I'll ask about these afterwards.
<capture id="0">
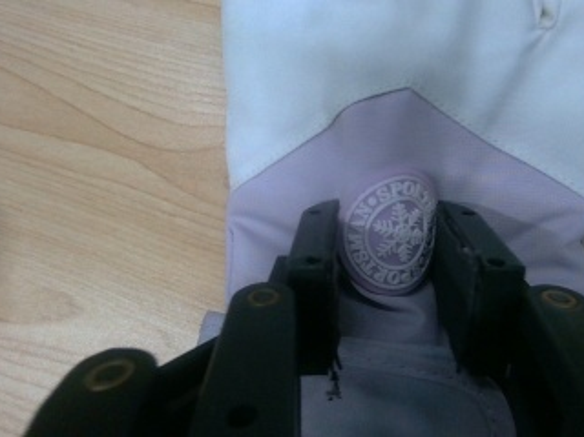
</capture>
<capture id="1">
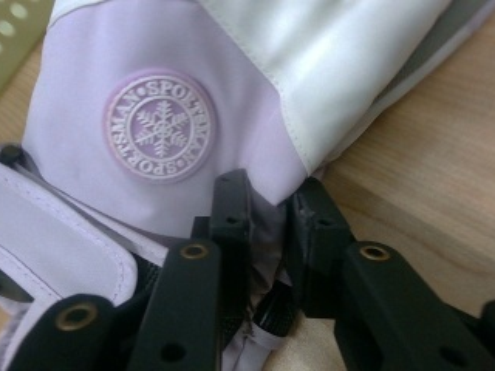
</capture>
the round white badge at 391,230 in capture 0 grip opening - 0.02 m.
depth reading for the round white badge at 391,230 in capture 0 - 0.09 m.
